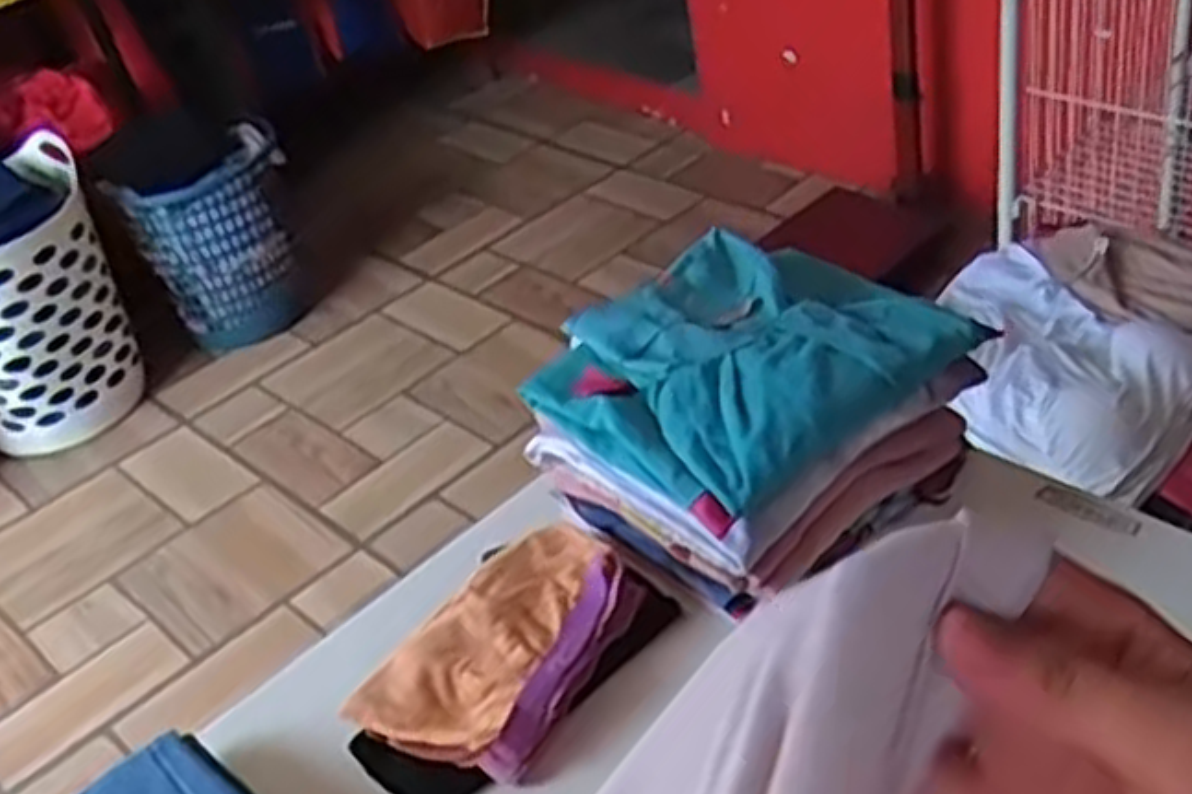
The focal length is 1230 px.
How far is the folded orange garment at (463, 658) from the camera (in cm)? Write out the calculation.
Edge pixels: (598, 539), (396, 747)
True span ~ 18.7 cm
Span in the image = sqrt((598 - 396)**2 + (747 - 539)**2) = 290 px
Distance = focal length * true span / span in the image = 1230 * 18.7 / 290 = 79.3 cm
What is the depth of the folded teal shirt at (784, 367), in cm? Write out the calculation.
Edge pixels: (519, 391), (994, 331)
True span ~ 32.3 cm
Span in the image = sqrt((994 - 519)**2 + (391 - 331)**2) = 479 px
Distance = focal length * true span / span in the image = 1230 * 32.3 / 479 = 82.9 cm
